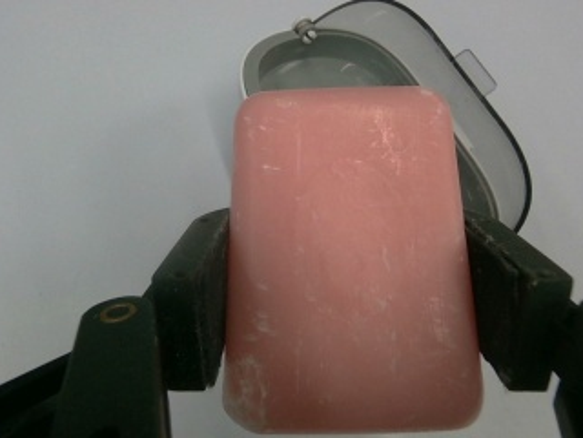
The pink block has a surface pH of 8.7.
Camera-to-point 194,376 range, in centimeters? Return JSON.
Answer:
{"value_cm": 6.6}
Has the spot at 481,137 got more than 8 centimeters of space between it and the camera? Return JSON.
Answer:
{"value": true}
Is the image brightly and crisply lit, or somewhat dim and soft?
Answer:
The image is somewhat dim and soft, with muted lighting.
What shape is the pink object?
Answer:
It is a rectangular block with rounded corners.
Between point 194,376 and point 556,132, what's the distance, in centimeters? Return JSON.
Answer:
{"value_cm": 23.6}
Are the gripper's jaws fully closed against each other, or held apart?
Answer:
The jaws are held apart, with an object between them.
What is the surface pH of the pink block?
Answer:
pH 8.7
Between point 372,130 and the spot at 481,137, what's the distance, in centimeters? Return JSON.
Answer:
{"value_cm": 9.4}
